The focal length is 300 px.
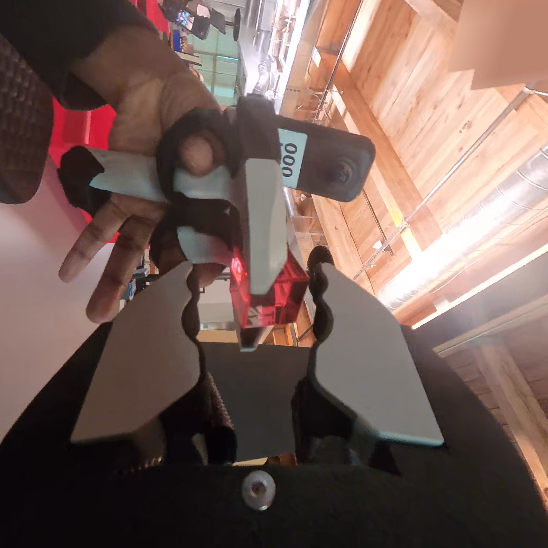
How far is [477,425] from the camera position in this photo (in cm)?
6.6

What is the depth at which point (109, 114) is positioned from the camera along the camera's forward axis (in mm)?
555

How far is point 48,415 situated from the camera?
6.1 centimetres

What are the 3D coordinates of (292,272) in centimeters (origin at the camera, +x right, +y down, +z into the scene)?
(0.7, 0.0, 11.9)

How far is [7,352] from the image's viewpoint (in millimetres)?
276

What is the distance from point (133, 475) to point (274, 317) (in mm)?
78

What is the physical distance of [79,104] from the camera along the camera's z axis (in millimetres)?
210

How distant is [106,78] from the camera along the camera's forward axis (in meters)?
0.188

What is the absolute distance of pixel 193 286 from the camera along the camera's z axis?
11.9 centimetres

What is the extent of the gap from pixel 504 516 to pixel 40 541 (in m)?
0.074

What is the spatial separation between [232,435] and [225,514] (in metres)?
0.194

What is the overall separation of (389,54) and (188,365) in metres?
4.838

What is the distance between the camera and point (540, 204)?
5.541 feet

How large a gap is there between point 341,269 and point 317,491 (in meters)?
4.226

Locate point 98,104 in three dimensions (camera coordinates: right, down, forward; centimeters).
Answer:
(-13.1, -12.4, 21.7)

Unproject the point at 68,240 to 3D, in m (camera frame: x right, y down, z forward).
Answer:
(-0.322, -0.050, 0.447)

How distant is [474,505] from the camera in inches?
2.06
